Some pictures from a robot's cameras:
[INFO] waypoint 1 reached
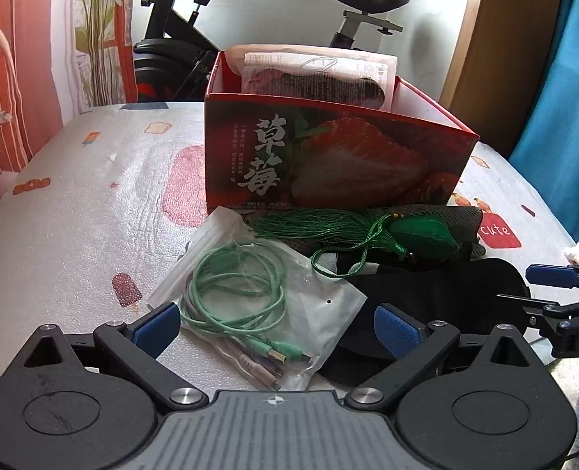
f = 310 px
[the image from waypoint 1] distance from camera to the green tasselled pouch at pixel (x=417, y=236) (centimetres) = 25.1
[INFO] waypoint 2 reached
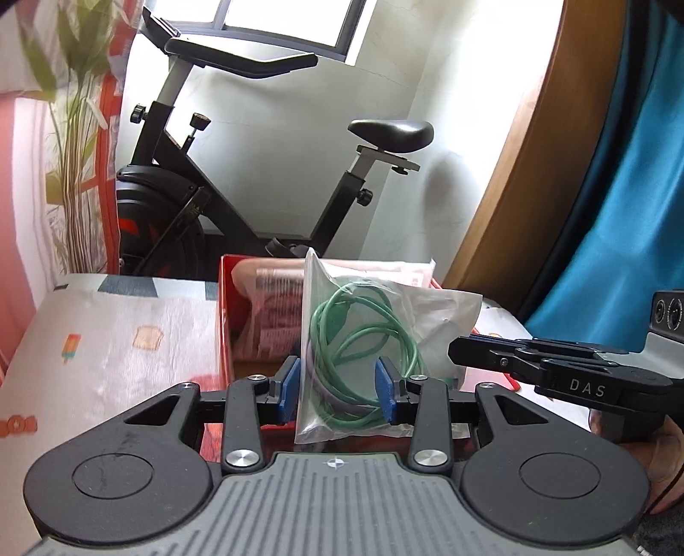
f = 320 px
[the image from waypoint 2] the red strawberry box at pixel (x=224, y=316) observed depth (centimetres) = 27.2
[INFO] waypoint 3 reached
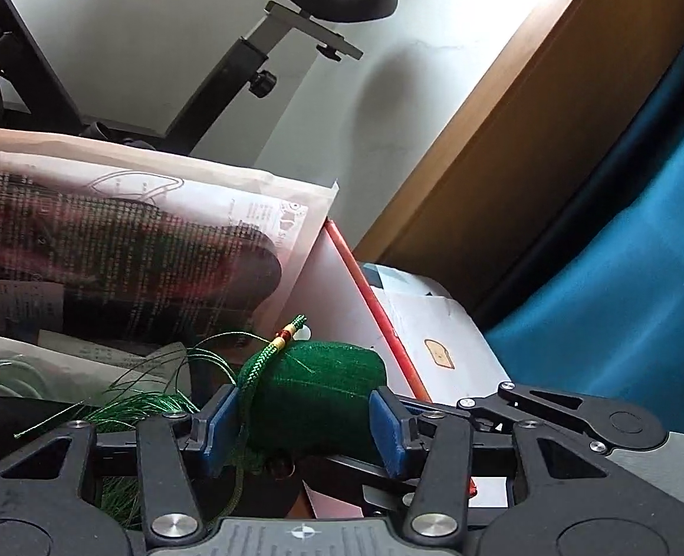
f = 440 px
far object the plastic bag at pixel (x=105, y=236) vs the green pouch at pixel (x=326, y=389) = plastic bag
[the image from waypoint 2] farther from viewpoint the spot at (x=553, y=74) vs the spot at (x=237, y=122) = spot at (x=237, y=122)
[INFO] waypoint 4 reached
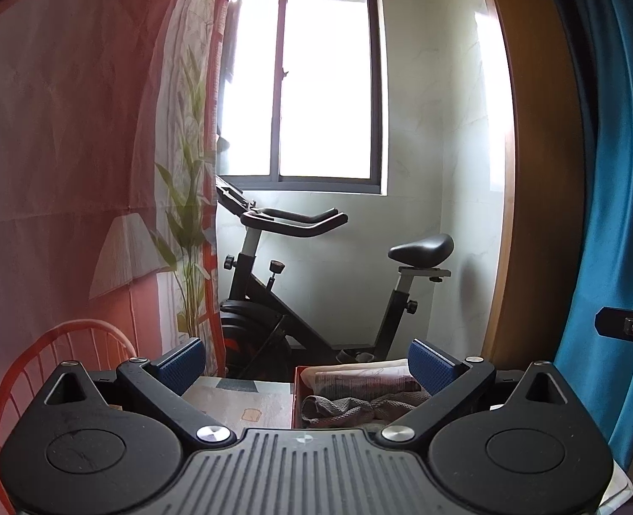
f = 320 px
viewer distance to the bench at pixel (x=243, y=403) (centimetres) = 65.0
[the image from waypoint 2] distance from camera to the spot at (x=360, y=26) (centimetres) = 87.7
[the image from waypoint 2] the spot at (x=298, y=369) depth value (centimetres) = 12.0
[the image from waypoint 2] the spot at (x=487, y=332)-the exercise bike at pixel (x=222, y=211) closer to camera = spot at (x=487, y=332)
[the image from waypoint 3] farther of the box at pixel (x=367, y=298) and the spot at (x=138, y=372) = box at pixel (x=367, y=298)
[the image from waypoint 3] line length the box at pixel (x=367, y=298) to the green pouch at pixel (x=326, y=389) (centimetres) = 15.1
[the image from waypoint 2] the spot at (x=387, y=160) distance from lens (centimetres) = 86.4
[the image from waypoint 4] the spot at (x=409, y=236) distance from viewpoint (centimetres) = 136.6
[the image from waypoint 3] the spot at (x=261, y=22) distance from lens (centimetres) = 65.7
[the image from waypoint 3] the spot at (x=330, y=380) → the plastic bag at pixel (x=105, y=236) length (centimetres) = 15.3
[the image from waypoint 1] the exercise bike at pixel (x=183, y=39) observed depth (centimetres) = 76.4
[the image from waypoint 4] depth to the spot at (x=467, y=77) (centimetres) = 99.4
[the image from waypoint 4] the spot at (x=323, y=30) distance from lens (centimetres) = 133.2
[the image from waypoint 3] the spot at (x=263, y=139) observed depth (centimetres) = 112.8
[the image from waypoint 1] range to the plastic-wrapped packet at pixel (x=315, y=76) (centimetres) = 39.8
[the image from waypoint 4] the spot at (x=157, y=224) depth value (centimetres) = 57.7
